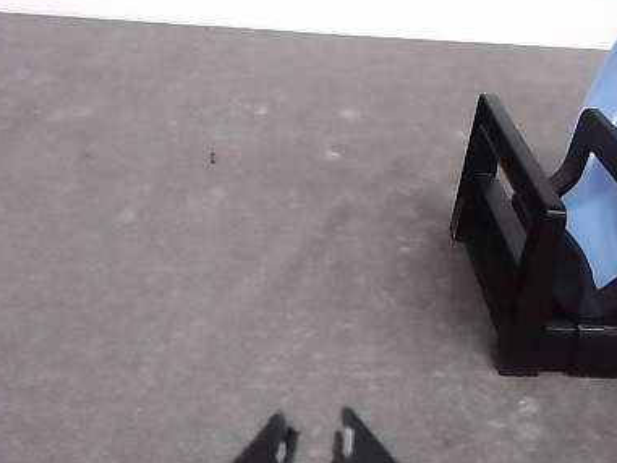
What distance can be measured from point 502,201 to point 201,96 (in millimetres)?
282

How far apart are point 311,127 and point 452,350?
0.246 meters

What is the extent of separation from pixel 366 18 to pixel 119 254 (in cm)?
43.1

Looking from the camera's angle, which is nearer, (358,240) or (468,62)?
(358,240)

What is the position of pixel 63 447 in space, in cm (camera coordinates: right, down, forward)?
(-8.7, 7.7, 26.0)

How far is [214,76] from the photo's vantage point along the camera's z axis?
1.958 ft

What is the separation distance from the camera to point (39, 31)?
66.4 centimetres

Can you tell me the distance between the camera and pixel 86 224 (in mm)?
390

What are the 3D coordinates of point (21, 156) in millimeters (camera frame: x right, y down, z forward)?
(-174, -46, 452)

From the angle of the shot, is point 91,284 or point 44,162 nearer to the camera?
point 91,284

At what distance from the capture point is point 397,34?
0.717 meters

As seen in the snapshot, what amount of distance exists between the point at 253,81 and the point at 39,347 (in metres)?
0.339

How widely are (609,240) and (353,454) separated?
0.925ft

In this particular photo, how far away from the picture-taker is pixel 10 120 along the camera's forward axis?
0.497 meters

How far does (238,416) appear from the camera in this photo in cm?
27.7

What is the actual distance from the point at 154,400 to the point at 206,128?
10.38 inches

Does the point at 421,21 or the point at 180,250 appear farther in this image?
the point at 421,21

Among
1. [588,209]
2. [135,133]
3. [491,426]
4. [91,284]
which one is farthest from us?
[135,133]

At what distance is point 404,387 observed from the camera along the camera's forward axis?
298mm

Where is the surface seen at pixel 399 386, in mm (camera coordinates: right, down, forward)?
(37, 63, 298)

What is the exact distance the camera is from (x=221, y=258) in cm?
37.0

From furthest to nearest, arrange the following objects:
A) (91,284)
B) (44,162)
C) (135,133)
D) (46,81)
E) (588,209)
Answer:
(46,81), (135,133), (44,162), (588,209), (91,284)

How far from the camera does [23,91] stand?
54.2 centimetres
